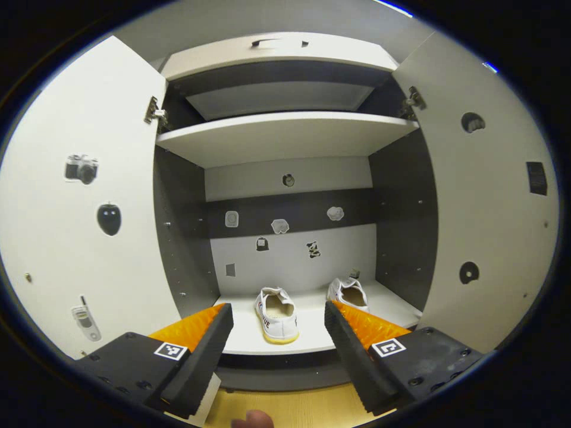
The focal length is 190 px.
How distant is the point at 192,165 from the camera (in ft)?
1.39

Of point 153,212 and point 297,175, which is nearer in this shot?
point 153,212

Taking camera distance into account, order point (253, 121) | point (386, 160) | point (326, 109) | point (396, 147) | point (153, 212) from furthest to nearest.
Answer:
point (326, 109) > point (386, 160) > point (396, 147) > point (253, 121) > point (153, 212)

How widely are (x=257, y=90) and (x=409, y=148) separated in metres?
0.39

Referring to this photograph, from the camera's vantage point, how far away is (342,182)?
1.716ft

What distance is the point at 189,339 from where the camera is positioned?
0.251ft

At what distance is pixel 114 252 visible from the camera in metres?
0.15

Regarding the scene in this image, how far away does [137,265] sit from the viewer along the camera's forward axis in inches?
7.22

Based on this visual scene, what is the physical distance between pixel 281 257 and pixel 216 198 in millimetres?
265

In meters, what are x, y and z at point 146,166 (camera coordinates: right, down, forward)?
(-0.205, -0.081, 0.220)

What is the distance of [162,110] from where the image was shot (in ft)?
0.77

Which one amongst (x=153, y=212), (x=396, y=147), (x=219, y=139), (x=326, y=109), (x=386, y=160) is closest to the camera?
(x=153, y=212)

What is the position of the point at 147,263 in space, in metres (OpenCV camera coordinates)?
(-0.192, 0.078, 0.206)

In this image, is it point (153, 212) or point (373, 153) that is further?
point (373, 153)

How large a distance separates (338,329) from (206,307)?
41.6 cm

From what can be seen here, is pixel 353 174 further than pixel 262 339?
Yes

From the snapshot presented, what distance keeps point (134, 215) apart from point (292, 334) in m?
0.35

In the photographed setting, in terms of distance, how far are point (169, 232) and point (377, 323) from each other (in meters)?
0.34

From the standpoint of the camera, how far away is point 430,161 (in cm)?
26.3

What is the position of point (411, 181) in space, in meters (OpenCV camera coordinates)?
(0.271, -0.080, 0.337)

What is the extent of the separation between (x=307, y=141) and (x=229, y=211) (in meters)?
0.30

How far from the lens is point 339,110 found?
20.24 inches

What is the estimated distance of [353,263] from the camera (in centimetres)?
53.3
